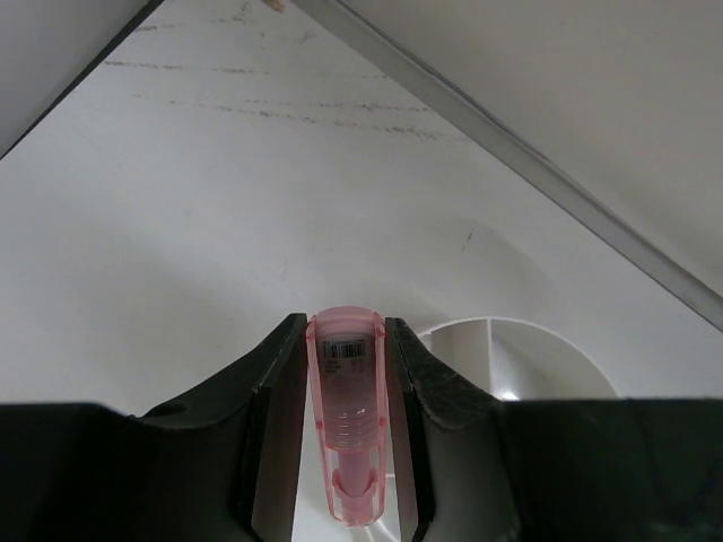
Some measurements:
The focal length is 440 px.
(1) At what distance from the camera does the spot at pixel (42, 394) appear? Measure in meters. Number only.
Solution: 0.291
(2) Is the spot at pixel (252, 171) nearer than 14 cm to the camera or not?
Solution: No
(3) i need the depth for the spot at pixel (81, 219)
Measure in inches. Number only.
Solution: 12.2
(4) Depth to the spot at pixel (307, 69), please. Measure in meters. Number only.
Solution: 0.335
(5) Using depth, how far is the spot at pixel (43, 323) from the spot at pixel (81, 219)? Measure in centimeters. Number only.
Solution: 7.5
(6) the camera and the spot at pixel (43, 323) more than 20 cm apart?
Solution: Yes
